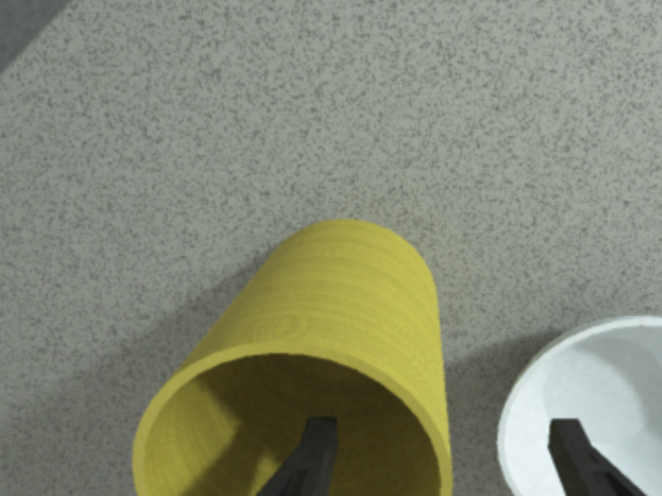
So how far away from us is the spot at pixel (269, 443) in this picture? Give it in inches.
~8 in.
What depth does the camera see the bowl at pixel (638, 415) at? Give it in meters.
~0.23 m.
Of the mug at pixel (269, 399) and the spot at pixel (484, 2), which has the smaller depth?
The spot at pixel (484, 2).
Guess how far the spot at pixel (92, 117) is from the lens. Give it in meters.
~0.23 m.
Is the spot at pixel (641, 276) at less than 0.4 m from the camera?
Yes.
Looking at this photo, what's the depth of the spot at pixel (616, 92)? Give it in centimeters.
~19 cm.
